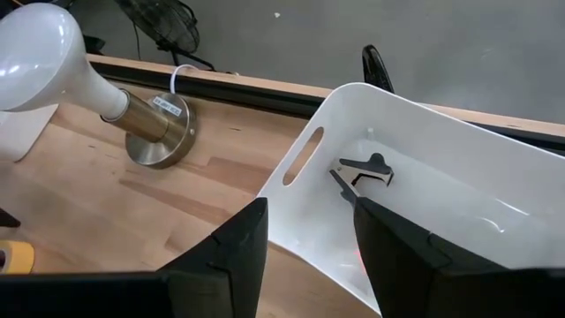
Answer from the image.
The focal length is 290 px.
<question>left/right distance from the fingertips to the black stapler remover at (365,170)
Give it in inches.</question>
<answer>2.3 to the right</answer>
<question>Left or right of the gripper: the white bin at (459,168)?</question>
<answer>right</answer>
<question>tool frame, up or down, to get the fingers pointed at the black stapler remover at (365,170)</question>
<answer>down</answer>
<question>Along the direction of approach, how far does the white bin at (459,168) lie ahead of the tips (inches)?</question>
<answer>4.5</answer>
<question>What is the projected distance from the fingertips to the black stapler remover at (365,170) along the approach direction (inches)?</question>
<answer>5.4</answer>
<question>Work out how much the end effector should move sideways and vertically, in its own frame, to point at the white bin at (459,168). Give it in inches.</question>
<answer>5.0 to the right / 1.3 down</answer>
